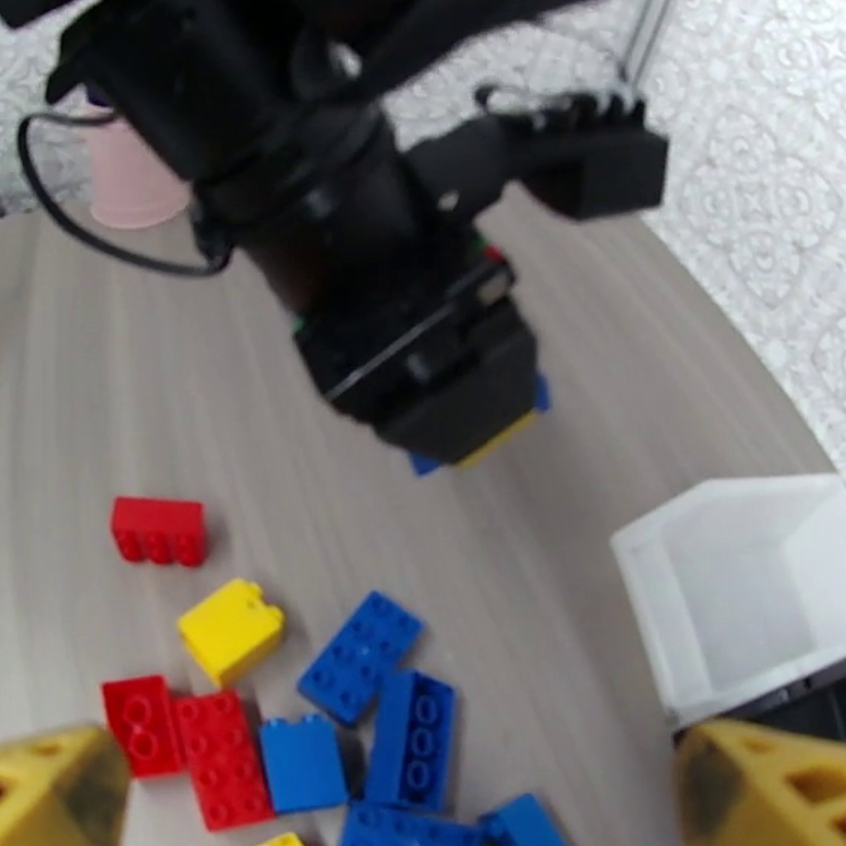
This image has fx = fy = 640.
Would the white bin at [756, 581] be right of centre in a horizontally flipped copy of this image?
No.
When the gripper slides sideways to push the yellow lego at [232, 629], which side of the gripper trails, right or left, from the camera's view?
Right.
